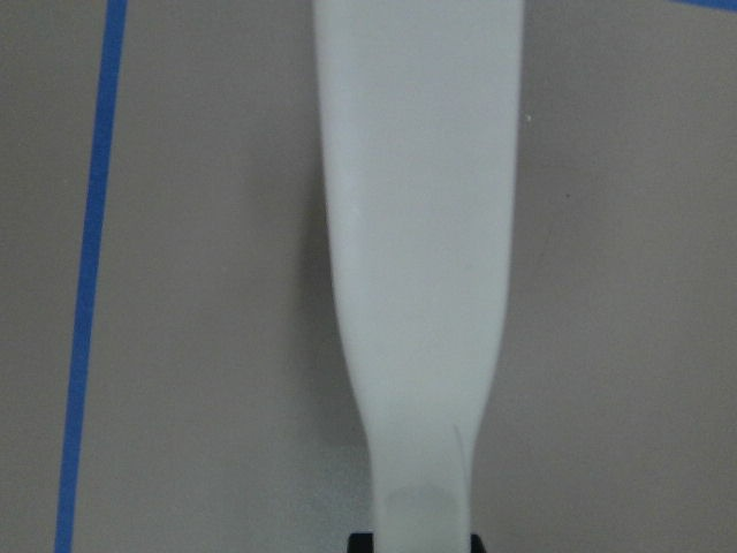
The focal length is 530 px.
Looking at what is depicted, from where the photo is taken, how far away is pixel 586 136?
0.850ft

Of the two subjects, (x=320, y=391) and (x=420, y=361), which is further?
(x=320, y=391)

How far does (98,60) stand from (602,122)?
25.0 cm

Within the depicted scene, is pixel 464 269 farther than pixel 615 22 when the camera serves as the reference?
No

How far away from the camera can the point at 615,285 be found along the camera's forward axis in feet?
0.888

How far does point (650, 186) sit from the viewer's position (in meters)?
0.262

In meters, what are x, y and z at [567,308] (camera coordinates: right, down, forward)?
(0.101, 0.017, 0.274)

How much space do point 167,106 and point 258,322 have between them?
0.118 metres

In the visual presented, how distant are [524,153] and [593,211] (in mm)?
45

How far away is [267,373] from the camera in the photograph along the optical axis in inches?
11.25

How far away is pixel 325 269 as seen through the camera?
10.83 inches

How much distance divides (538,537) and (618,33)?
26.4 centimetres

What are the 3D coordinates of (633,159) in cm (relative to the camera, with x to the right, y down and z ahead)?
(12.9, -5.6, 26.0)

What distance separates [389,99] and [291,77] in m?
0.142

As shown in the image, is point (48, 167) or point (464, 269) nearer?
point (464, 269)

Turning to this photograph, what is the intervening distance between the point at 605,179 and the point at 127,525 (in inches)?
12.61

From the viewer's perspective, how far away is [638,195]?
26.3cm

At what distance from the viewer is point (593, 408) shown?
28.1 cm

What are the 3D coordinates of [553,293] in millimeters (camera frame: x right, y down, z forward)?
(94, 9, 273)

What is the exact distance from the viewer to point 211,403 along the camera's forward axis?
0.290 m

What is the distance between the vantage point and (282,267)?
27.6 cm

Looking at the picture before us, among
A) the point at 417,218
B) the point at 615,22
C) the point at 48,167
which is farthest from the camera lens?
the point at 48,167

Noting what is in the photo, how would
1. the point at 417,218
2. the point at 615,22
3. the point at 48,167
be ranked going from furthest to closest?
the point at 48,167 → the point at 615,22 → the point at 417,218
